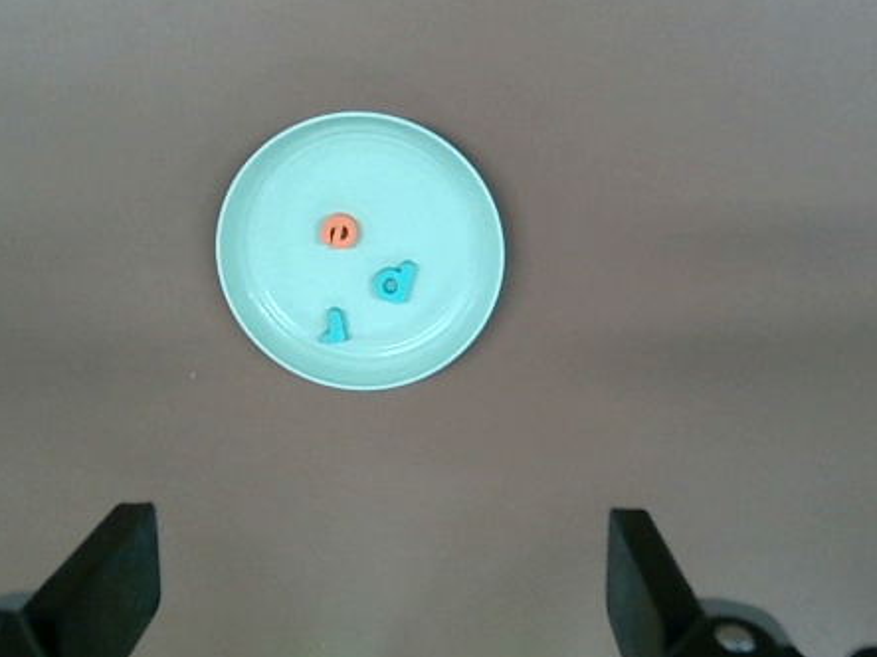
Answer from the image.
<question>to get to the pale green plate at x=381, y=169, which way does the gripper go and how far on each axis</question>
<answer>2.7 cm left, 7.0 cm up, 37.9 cm forward</answer>
